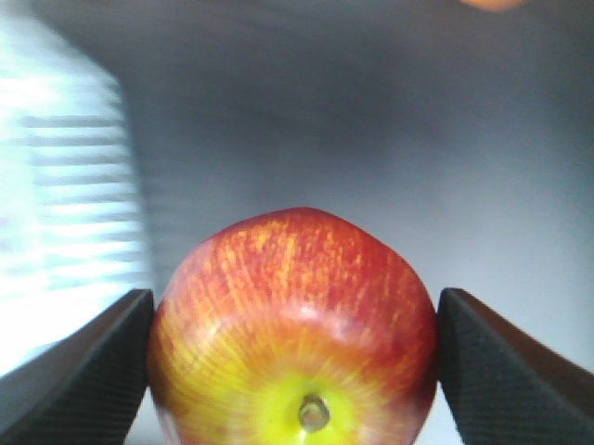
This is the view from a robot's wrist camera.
How far does the camera sit from the spot at <119, 58>?
(a) 28.6 cm
(b) 53.6 cm
a
Farther one, the spot at <267, 376> or the spot at <261, 119>?
(a) the spot at <261, 119>
(b) the spot at <267, 376>
a
What's the range from the camera to the spot at <384, 264>?
(a) 6.9 cm
(b) 11.2 cm
b
Range to the spot at <237, 46>?
(a) 17.8 cm
(b) 10.8 cm
(c) 29.3 cm
c
Let me know the depth of the spot at <272, 197>.
(a) 30.3 cm
(b) 45.5 cm
a
Between the spot at <535, 373> and the spot at <261, 119>, what's the distance?
(a) 11.8 cm
(b) 5.8 cm
(c) 23.9 cm
c
Please report the distance between the lens and the spot at <535, 373>.
(a) 8.2 cm
(b) 16.7 cm
a
